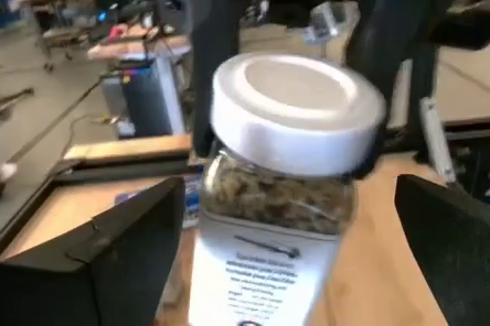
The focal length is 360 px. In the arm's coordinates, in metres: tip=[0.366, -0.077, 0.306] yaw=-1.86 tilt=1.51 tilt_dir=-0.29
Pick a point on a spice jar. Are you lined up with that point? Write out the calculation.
Spice jar: pixel (297, 112)
Going straight down, the gripper lands at: (286, 192)
Gap right in the picture ≈ 0.003 m
Gap up in the picture ≈ -0.021 m, after correcting for the viewing angle (in raw pixels, the point is above the landing spot)
Picture right, in the arm's axes = (cos(yaw), sin(yaw)) = (cos(-1.86), sin(-1.86)) = (-0.285, -0.958)
Picture up, in the arm's axes = (-sin(yaw), cos(yaw)) = (0.958, -0.285)
Move = gap right × picture right + gap up × picture up = 0.003 × (-0.285, -0.958) + (-0.021) × (0.958, -0.285) = (-0.021, 0.003) m
Target = tip + move = (0.366, -0.077) + (-0.021, 0.003) = (0.345, -0.074) m
Length of the move = √((-0.021)² + 0.003²) = 0.021 m
Lined up (within 0.02 m)? 0.021 ≥ 0.02, so no
